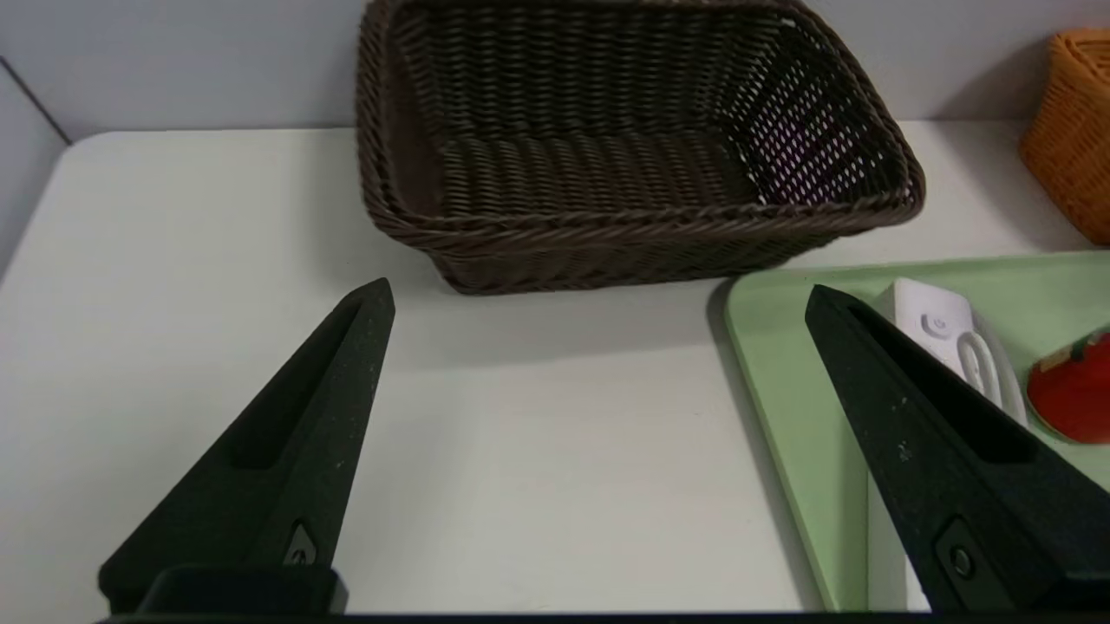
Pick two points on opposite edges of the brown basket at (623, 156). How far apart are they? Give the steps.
Real size: about 29.9 cm
Edges: (357, 147), (910, 147)
Size in the image = 910 - 357 = 553 px
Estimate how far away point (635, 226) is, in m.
0.26
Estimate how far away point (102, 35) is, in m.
0.35
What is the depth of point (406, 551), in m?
0.27
